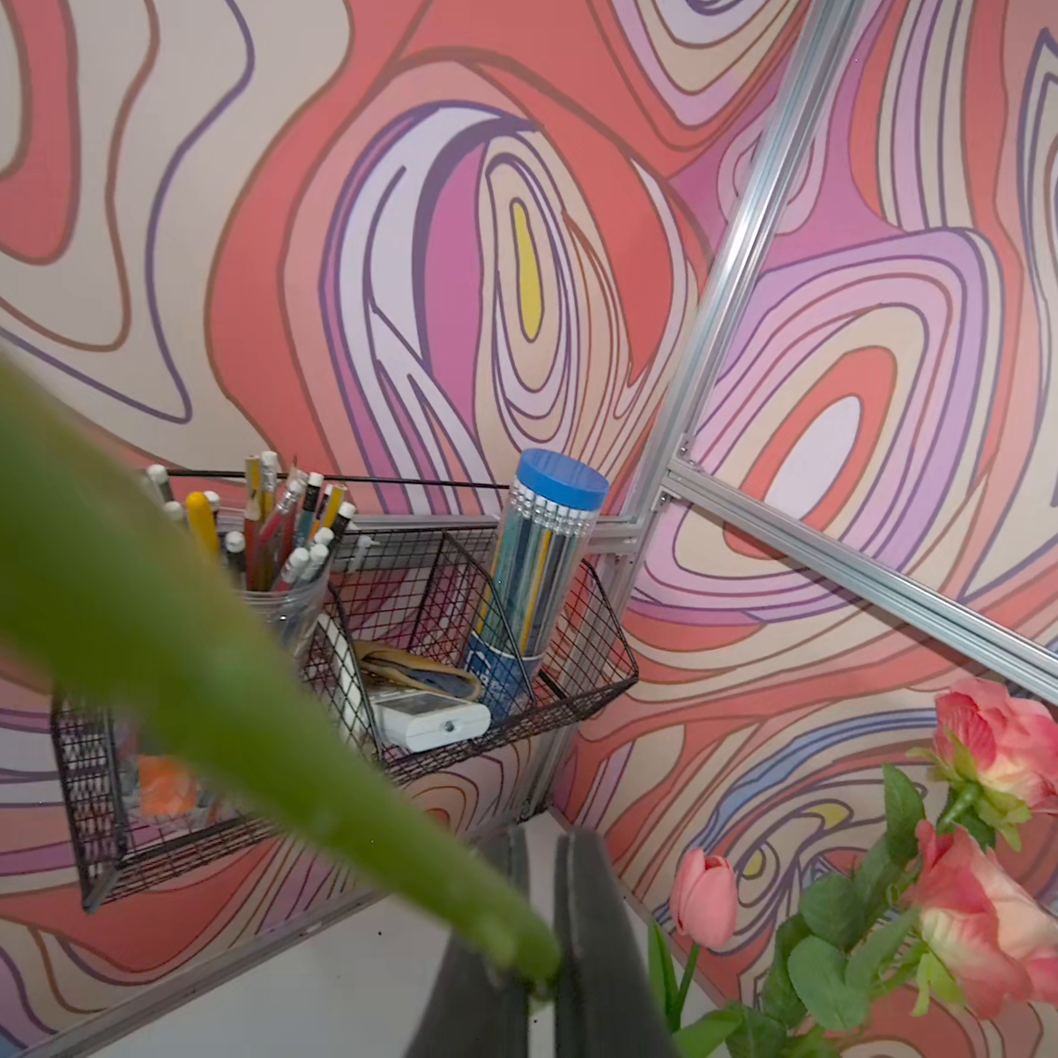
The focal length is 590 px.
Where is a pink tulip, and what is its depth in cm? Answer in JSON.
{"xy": [702, 897], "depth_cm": 33.8}
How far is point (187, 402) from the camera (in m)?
0.35
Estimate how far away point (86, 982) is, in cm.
47.7
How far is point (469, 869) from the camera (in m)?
0.06
